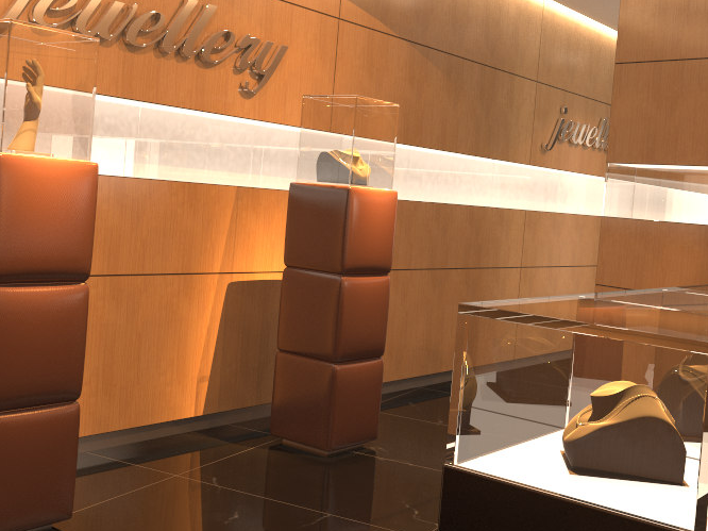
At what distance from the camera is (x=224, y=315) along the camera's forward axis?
5.62 metres

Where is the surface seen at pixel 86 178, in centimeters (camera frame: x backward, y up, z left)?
(-380, 35, 107)

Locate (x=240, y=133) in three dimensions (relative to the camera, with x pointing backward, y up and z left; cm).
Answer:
(-555, 78, 67)

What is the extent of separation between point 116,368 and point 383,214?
167 centimetres

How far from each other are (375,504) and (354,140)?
192 cm

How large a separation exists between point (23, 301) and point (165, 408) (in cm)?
183

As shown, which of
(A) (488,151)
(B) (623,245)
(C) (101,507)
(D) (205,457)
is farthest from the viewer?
(A) (488,151)

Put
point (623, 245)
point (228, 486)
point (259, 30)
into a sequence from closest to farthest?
point (228, 486) < point (259, 30) < point (623, 245)

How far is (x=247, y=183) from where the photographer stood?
564cm

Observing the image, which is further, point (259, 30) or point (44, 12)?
point (259, 30)

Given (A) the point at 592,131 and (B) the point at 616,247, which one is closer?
(B) the point at 616,247

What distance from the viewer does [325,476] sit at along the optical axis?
16.1 ft

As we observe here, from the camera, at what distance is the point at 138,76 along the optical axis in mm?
4929

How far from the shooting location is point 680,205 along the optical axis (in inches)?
258

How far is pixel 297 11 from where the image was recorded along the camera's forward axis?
5.80 metres

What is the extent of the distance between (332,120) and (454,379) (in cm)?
327

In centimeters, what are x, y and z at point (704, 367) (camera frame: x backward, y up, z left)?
(-182, -20, -68)

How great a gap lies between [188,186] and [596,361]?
3.68 m

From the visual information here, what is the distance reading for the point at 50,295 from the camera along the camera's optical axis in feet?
12.3

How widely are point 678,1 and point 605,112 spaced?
297cm

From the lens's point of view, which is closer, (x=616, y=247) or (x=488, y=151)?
(x=616, y=247)

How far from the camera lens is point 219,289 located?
556 centimetres

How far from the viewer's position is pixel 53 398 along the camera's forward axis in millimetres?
3811
